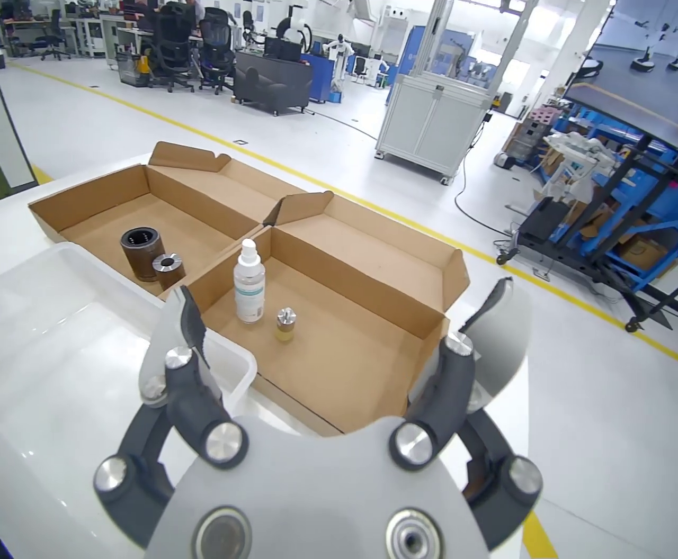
Input: Give the depth of the brass-coloured fitting at (285, 322) relative to the camera. In inches, please.
Output: 13.3
Input: Give the depth of the bottle at (249, 282) relative to the camera. In inches, please.
Output: 12.5
Input: Give the depth of point (564, 138) relative to the camera. In inches, please.
Output: 77.5
Input: Give the depth of point (246, 277) relative to the camera. In inches, please.
Output: 12.3
Input: Give the depth of point (540, 62) relative to the camera. In inches, please.
Output: 158.2
Input: Give the depth of point (70, 178) relative to the camera. In inches, please.
Output: 21.2
Input: Let me check the distance from point (358, 95) to the brass-coloured fitting at (285, 322). In inches, please.
Output: 242.1
